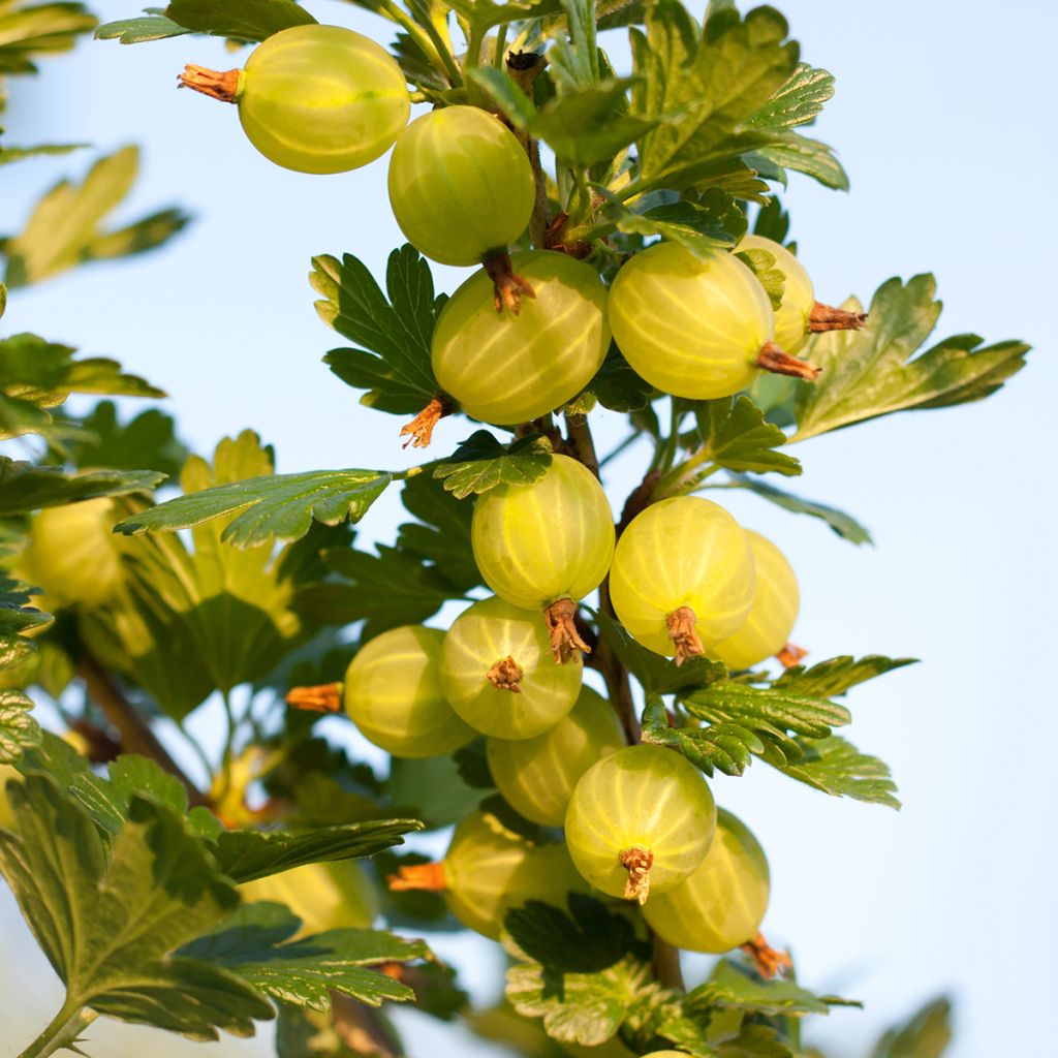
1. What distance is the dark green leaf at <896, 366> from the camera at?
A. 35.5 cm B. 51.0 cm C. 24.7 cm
C. 24.7 cm
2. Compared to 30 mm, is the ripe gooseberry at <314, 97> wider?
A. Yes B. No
B. No
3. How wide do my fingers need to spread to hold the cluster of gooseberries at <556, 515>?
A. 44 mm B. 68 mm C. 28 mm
B. 68 mm
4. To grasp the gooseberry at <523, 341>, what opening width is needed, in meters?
0.017 m.
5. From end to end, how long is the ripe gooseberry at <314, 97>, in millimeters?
25 mm.
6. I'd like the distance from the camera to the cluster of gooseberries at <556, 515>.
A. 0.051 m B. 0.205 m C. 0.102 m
B. 0.205 m
